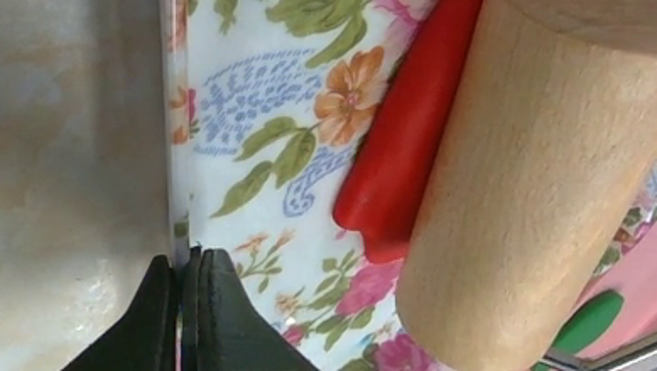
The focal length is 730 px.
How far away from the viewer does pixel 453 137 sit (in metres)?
0.168

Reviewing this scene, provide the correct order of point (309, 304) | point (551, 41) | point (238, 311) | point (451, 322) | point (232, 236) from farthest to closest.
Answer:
point (309, 304) → point (451, 322) → point (232, 236) → point (551, 41) → point (238, 311)

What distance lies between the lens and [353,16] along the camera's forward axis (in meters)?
0.141

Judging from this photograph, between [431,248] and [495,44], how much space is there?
5.5 cm

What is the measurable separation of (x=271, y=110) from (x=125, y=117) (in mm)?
31

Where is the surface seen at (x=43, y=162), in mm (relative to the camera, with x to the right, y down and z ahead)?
(-48, -4, 118)

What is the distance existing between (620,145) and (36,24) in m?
0.111

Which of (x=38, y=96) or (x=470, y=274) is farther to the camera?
(x=470, y=274)

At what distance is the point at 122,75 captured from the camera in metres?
0.118

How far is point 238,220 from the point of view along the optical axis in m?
0.161

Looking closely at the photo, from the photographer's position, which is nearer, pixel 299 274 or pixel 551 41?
pixel 551 41

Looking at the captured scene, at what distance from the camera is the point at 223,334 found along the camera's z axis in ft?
0.320

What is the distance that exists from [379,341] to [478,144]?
0.115 meters

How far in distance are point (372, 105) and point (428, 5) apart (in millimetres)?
24

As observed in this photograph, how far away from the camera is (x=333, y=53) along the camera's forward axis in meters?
0.145

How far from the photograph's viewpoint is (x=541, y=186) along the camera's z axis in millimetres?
159

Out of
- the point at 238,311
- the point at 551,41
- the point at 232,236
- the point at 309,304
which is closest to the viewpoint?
the point at 238,311

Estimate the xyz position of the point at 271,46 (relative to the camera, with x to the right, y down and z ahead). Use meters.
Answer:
(-0.011, -0.025, 0.133)

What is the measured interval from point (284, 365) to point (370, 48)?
0.080 metres

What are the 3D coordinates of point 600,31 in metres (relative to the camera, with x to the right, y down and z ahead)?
(0.048, -0.028, 0.142)

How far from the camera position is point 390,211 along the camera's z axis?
7.34 inches

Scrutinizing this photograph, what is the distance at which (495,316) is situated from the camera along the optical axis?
182 mm

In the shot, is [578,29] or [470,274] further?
[470,274]
